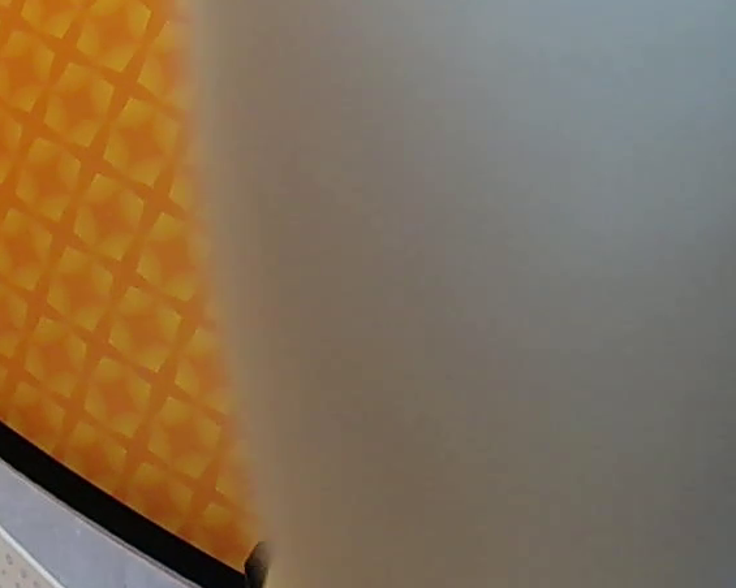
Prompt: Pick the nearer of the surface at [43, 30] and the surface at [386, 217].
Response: surface at [386, 217]

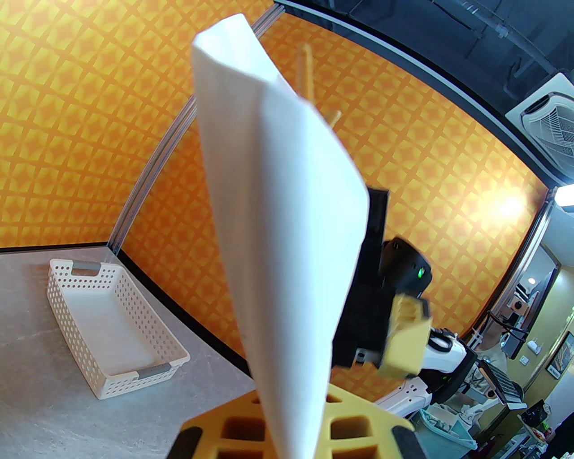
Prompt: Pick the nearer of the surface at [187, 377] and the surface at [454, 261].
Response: surface at [187, 377]

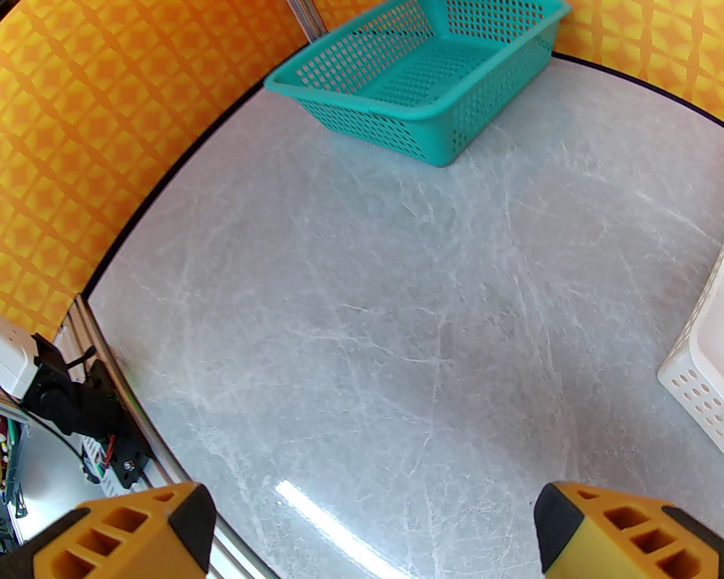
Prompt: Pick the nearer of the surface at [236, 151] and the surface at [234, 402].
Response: surface at [234, 402]

